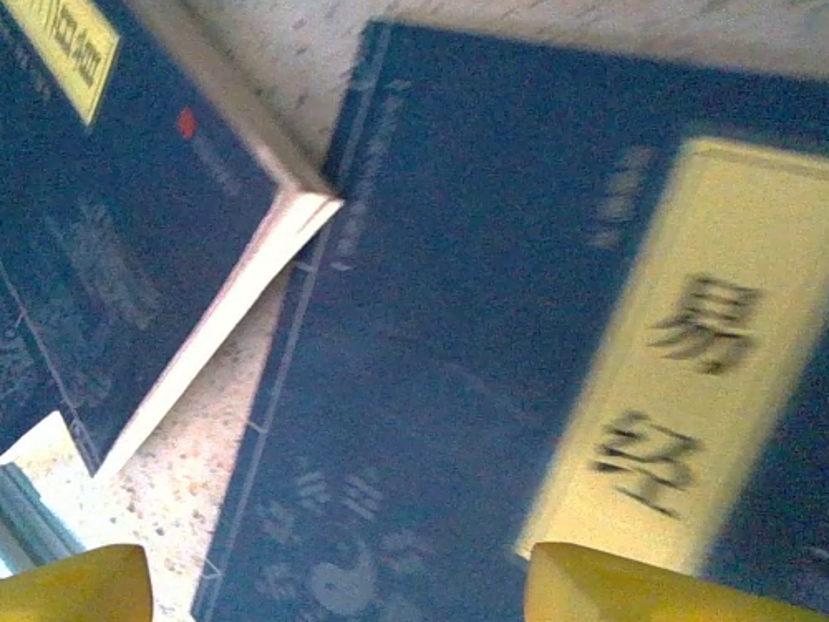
[request] Shifting the gripper to the camera's left: is that moving closer to the book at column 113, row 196?
[reply] yes
[request] Splitting the photo down the middle, which half would be safe to throw away if the book is needed, right or left?
[reply] right
